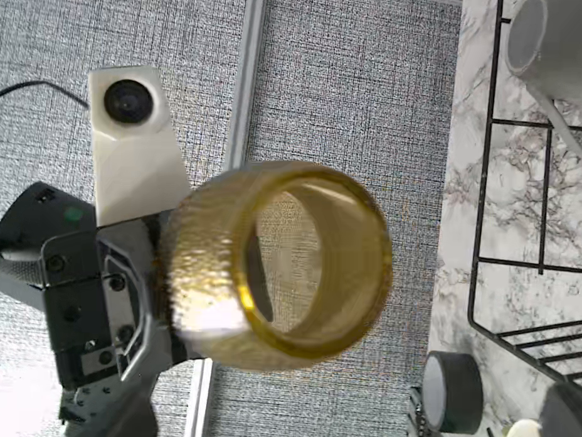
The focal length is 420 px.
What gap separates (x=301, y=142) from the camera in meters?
0.809

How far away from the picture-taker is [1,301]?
32.81 inches

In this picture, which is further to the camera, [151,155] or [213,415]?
[213,415]

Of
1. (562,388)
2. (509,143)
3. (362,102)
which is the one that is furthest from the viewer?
(362,102)

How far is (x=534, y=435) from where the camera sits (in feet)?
0.914

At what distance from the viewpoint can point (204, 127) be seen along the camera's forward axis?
833mm

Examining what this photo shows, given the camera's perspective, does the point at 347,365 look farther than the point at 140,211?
Yes

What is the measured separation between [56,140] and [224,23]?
1.217ft

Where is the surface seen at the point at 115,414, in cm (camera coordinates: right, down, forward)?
(-3.2, 3.4, 8.9)

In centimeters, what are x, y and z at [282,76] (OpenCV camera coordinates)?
(-1.3, -26.1, 80.9)

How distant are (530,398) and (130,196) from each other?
44.4 centimetres

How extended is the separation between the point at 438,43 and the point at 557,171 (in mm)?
465

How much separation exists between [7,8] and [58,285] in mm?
827

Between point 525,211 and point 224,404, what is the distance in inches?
24.37

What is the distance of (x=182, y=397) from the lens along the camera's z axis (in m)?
0.836

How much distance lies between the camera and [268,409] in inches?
32.61

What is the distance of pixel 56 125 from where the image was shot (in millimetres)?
829

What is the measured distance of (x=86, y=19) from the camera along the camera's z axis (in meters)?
0.826

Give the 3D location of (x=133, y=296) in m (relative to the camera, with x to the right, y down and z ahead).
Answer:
(-0.065, 0.030, 0.194)

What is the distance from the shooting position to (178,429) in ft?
2.750

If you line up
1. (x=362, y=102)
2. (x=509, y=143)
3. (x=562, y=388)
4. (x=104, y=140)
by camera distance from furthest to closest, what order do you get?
(x=362, y=102) > (x=509, y=143) > (x=104, y=140) > (x=562, y=388)

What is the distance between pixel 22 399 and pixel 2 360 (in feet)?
0.235

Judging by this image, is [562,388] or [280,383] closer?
[562,388]
